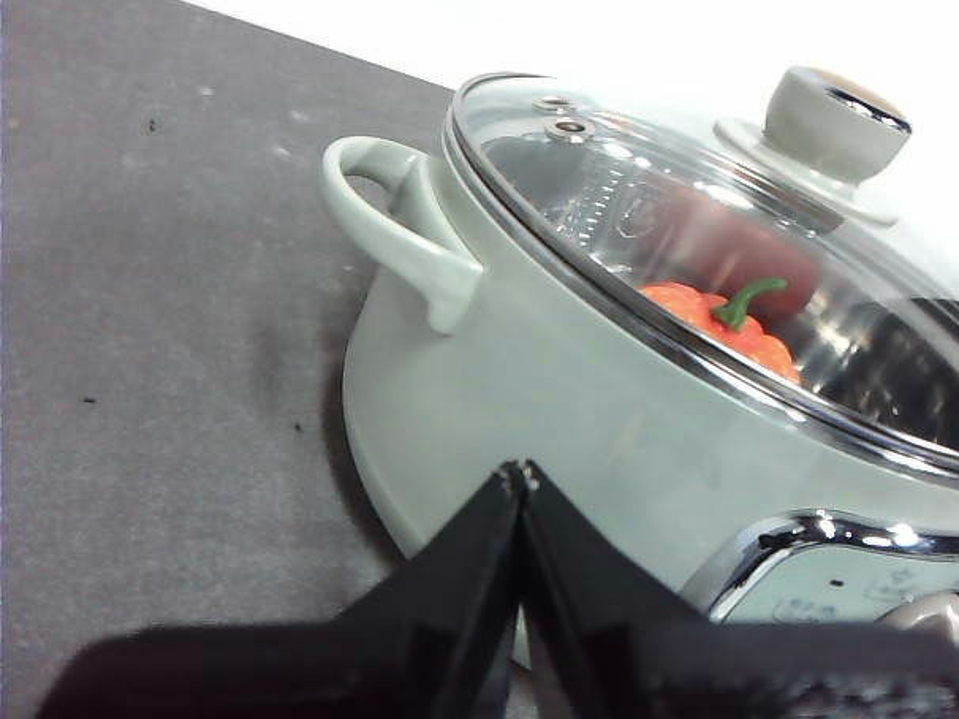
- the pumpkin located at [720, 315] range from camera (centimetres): 28.4
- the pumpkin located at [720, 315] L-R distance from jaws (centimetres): right 8.0
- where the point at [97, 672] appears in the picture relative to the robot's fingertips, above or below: below
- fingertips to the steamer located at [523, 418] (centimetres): 6.2
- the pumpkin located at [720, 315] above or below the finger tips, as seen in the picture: above
